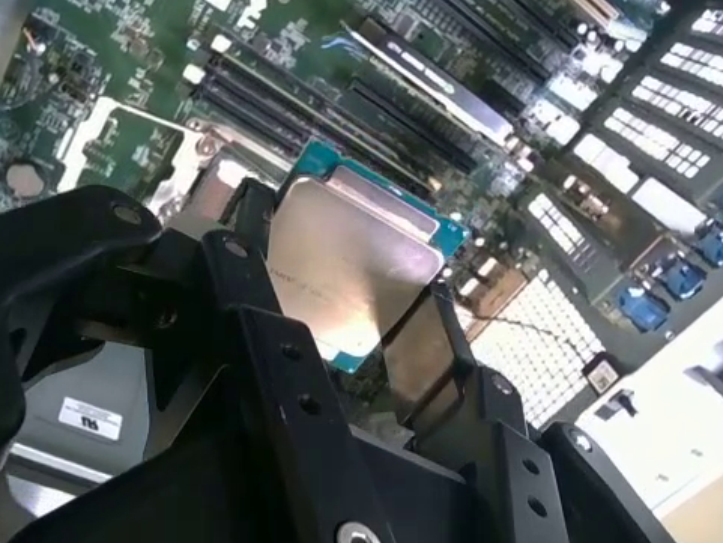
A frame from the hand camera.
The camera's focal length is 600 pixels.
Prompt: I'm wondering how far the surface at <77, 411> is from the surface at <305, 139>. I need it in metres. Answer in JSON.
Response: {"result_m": 0.19}

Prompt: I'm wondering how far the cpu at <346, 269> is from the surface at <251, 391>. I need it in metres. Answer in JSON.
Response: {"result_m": 0.06}

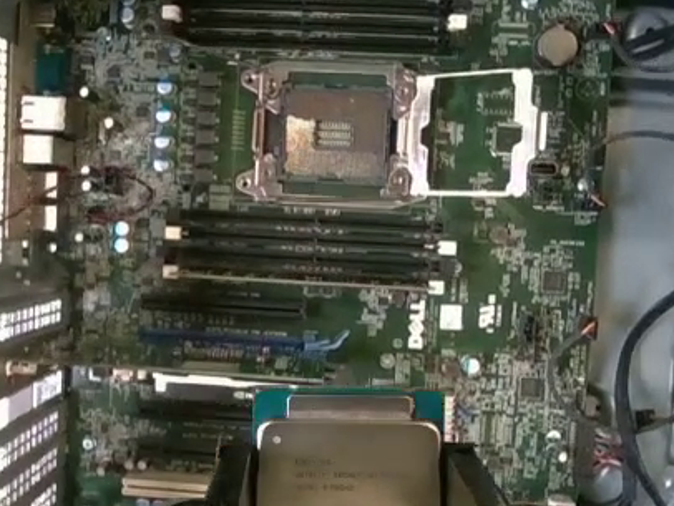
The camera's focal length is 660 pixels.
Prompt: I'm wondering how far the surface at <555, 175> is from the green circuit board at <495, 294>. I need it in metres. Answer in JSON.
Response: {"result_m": 0.07}

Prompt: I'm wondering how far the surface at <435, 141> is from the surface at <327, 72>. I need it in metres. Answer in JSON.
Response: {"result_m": 0.07}

